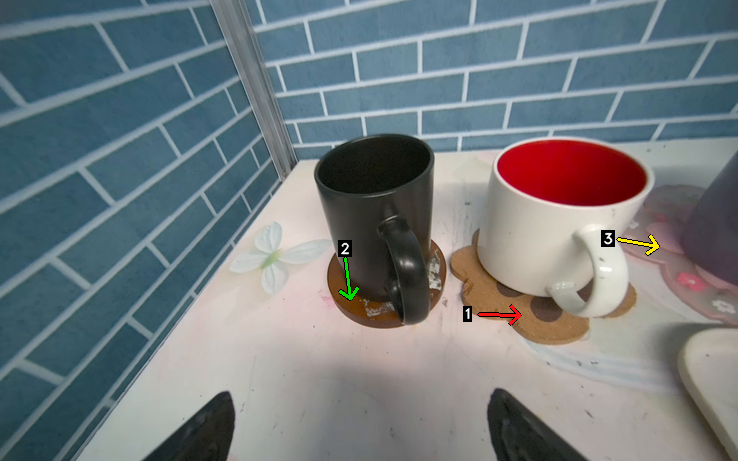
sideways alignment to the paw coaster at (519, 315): 12.0 centimetres right
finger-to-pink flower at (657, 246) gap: 28.9 centimetres
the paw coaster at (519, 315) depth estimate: 19.1 centimetres
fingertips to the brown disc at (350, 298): 12.8 centimetres
